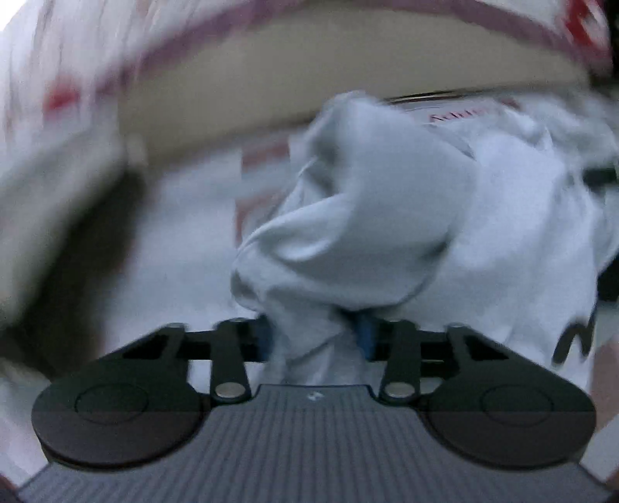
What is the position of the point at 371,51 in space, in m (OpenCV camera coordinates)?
(0.095, -0.307, 0.382)

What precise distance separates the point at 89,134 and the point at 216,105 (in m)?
0.225

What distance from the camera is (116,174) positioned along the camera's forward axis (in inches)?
12.37

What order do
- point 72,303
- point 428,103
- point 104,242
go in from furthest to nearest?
point 428,103
point 104,242
point 72,303

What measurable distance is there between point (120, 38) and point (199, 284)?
17.63 inches

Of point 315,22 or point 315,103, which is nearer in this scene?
point 315,22

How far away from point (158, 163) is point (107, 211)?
18.1 cm

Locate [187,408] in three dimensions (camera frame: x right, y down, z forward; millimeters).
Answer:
(-28, 36, 52)

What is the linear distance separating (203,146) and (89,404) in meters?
0.455

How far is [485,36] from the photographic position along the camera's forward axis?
0.345 meters

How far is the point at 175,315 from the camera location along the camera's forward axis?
206mm

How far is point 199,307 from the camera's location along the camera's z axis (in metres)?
0.207

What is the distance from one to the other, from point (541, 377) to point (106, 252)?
15.27 inches

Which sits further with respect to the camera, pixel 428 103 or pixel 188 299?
pixel 428 103

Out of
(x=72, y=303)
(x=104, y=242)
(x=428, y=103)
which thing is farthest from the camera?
(x=428, y=103)

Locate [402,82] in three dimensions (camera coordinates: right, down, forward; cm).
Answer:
(15.3, -27.2, 41.7)

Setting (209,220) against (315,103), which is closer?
(209,220)

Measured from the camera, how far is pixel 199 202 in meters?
0.310

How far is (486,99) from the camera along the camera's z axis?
364 mm

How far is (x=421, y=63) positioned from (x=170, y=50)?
1.360 ft

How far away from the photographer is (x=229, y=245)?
9.73 inches

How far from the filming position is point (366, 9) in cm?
32.9

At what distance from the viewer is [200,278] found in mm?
227
